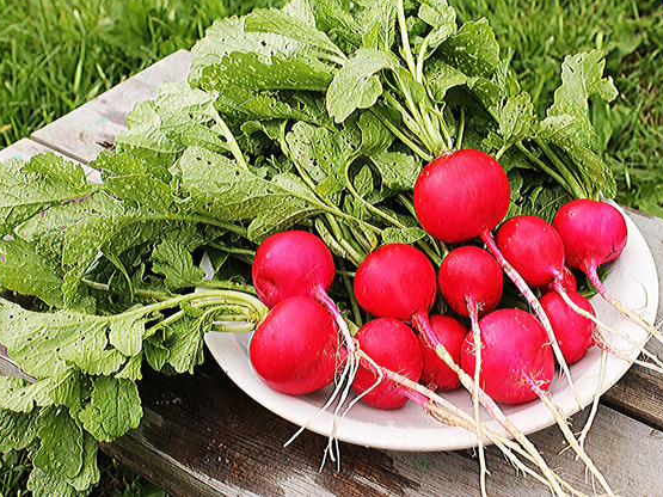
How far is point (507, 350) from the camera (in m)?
0.666
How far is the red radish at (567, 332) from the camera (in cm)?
68.5
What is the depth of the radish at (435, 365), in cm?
68.8
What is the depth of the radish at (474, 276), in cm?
68.3
